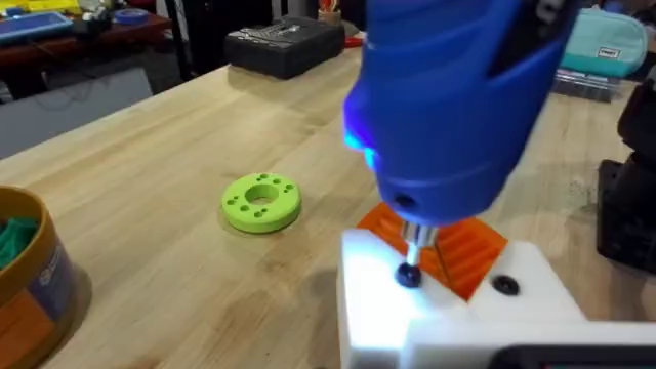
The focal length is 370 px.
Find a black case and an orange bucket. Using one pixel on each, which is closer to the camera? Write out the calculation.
Black case: at (282, 43), depth ≈ 72.6 cm
Orange bucket: at (26, 287), depth ≈ 25.0 cm
Compare the depths: 25.0 < 72.6
Closer: orange bucket
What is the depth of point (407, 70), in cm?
9.9
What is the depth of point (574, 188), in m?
0.478
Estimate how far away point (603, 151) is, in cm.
55.0
